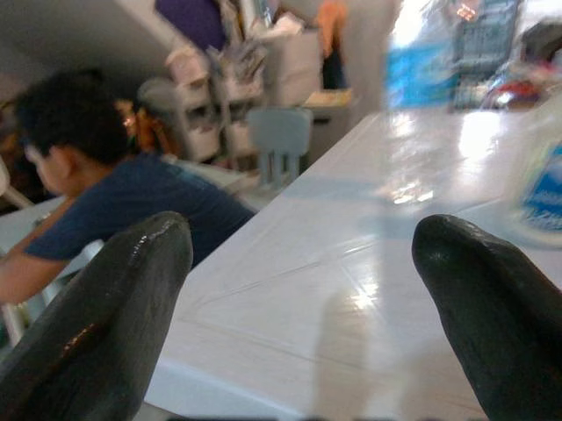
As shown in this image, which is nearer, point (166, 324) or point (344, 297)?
point (166, 324)

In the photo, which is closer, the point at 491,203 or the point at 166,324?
the point at 166,324

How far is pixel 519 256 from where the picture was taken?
0.070 m

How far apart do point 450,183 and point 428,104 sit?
0.119 meters

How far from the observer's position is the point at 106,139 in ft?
2.383

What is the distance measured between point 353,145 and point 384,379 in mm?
465

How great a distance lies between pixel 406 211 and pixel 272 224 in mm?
131

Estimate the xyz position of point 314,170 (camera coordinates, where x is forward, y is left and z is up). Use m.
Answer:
(0.490, -0.044, 0.054)

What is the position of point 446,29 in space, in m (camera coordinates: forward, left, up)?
(0.311, -0.143, 0.158)

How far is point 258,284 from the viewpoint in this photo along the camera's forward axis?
0.850 feet

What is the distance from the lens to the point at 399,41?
31.3 cm

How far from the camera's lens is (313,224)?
1.122 feet

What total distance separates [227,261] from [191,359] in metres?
0.100

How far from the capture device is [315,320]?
0.220 m

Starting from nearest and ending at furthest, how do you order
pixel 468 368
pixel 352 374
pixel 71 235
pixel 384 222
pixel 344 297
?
pixel 468 368
pixel 352 374
pixel 344 297
pixel 384 222
pixel 71 235

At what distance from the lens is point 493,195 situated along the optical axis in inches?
14.42

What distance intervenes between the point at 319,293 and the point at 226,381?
0.283 ft

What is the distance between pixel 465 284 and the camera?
0.255 ft

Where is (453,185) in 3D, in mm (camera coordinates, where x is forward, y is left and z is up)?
(401, -191, 28)

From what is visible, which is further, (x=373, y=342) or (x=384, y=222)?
(x=384, y=222)

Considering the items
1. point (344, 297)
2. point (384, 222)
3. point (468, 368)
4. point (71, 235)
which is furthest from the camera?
point (71, 235)

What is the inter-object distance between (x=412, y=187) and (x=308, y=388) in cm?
24.6

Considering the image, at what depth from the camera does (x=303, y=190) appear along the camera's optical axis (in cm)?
42.6
